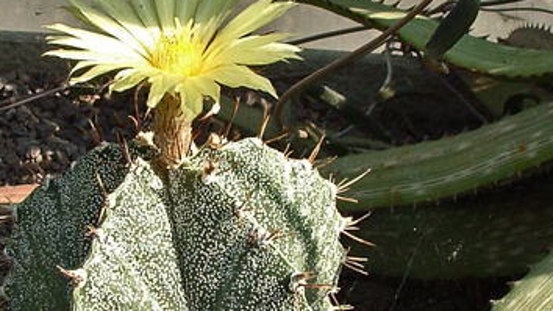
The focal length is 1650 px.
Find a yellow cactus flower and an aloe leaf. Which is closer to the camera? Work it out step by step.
Yellow cactus flower: pixel (172, 33), depth ≈ 54.8 cm
Aloe leaf: pixel (488, 47), depth ≈ 70.9 cm
Compare the depths: 54.8 < 70.9
Closer to the camera: yellow cactus flower
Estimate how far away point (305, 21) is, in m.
0.863
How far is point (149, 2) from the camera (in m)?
0.553
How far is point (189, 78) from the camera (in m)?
0.524
